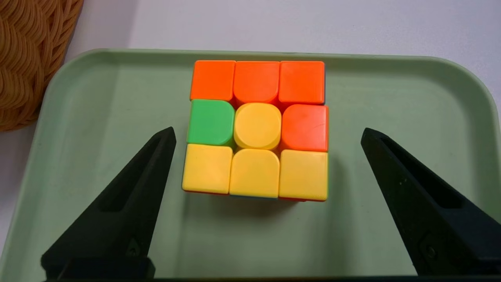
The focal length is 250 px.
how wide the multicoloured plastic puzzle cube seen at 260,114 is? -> 5.4 centimeters
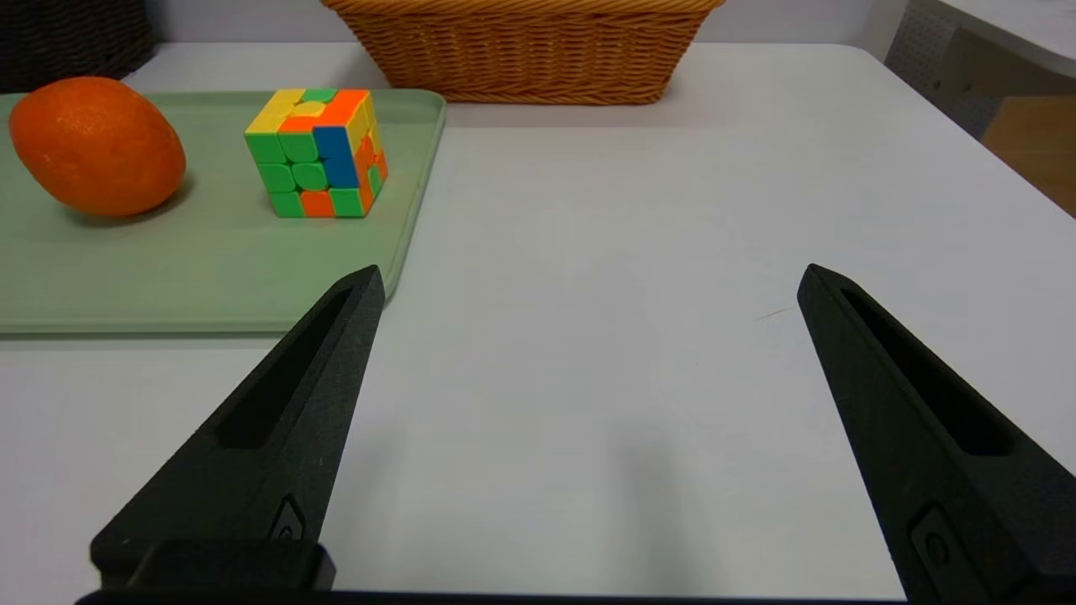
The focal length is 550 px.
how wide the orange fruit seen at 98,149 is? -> 7.2 centimeters
